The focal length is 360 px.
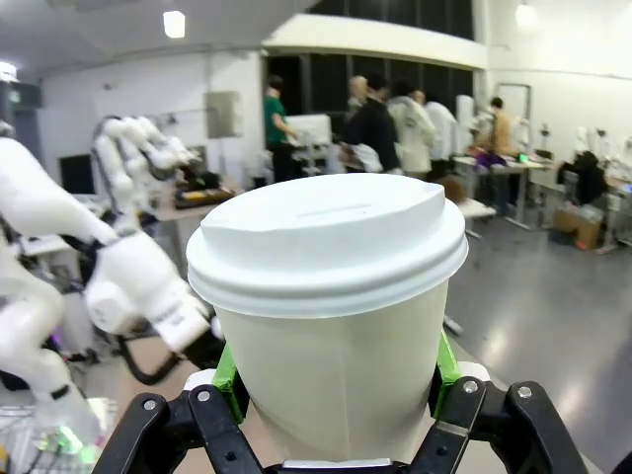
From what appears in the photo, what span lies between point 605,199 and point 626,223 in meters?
0.47

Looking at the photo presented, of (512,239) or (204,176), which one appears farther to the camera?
(512,239)

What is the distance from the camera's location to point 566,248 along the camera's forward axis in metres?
3.59

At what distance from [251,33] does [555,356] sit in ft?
17.75

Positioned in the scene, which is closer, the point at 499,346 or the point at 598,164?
the point at 499,346

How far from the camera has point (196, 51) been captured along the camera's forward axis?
533.4 cm

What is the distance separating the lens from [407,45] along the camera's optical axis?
6337mm

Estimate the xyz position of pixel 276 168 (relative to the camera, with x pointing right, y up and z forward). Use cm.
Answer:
(-48.7, 92.3, 427.0)

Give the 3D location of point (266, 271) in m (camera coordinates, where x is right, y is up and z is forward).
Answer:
(-0.011, -0.006, 0.079)

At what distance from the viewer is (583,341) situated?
202.9 cm

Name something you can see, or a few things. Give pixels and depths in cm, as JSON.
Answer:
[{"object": "lidded cup", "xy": [330, 297], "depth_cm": 7.5}]

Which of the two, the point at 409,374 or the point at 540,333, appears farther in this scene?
the point at 540,333

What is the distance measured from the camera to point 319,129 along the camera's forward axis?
4.88 m

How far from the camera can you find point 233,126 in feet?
19.81

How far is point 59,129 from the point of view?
471.1 centimetres

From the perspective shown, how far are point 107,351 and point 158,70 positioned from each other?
492.2cm

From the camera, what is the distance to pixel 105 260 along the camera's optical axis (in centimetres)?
48.2

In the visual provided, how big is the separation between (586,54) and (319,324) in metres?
6.90
